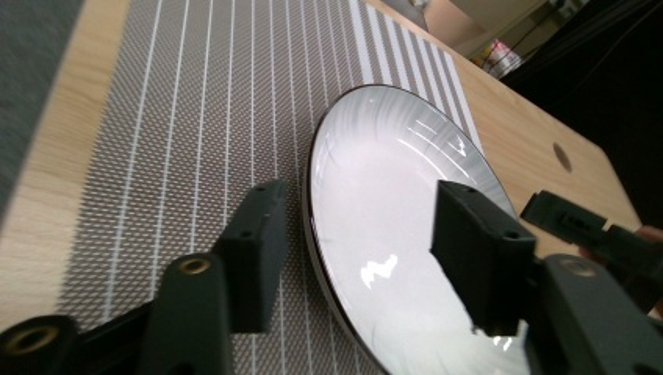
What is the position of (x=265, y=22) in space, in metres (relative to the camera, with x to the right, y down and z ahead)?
(-0.042, -0.105, 0.214)

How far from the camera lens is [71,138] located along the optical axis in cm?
12.5

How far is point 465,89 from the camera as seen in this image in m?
0.366

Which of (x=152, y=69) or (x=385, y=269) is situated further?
(x=385, y=269)

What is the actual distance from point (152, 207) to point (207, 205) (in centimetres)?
2.1

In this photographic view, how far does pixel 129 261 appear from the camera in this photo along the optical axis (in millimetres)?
120

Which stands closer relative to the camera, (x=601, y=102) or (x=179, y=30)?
(x=179, y=30)

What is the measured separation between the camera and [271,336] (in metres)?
0.139

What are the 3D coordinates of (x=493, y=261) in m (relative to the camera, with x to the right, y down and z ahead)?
(0.033, 0.015, 0.069)

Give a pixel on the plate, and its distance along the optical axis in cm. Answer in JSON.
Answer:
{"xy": [391, 188], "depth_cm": 21.7}

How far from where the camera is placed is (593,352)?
4.7 cm

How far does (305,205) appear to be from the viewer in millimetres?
129

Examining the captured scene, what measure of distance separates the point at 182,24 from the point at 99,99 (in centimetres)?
6.5

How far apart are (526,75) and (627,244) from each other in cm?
139.3

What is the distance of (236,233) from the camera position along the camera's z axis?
0.240 ft

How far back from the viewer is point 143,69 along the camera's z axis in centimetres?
15.2

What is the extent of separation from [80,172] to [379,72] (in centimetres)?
21.7
